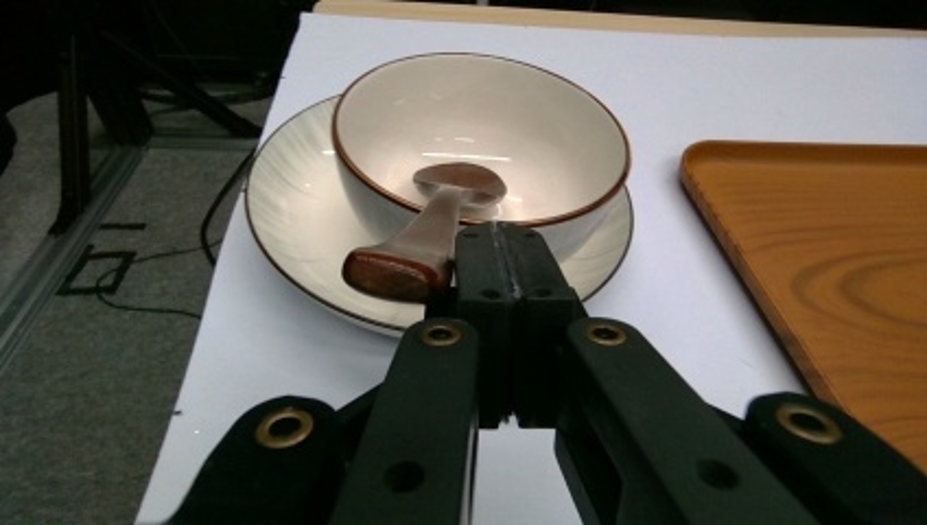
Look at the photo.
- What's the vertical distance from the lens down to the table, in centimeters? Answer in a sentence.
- The lens's height over the table is 17.0 centimeters.
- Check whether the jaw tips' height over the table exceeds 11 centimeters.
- no
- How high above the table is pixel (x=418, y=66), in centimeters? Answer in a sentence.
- Relative to the table, the height of pixel (x=418, y=66) is 7.0 centimeters.
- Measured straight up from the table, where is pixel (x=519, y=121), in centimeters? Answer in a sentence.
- Relative to the table, the height of pixel (x=519, y=121) is 5.1 centimeters.
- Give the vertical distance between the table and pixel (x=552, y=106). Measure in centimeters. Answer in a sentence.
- Relative to the table, the height of pixel (x=552, y=106) is 6.1 centimeters.
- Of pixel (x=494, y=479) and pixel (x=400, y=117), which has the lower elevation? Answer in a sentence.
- Of pixel (x=494, y=479) and pixel (x=400, y=117), pixel (x=494, y=479) is lower.
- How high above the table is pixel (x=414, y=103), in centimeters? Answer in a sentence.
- Pixel (x=414, y=103) is 5.8 centimeters above the table.
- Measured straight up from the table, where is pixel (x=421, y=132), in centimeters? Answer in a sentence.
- Relative to the table, the height of pixel (x=421, y=132) is 4.6 centimeters.
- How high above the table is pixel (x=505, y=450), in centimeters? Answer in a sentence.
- Measured up from the table, pixel (x=505, y=450) is at 0.0 centimeters.
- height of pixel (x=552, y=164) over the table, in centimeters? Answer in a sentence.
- Relative to the table, the height of pixel (x=552, y=164) is 4.2 centimeters.
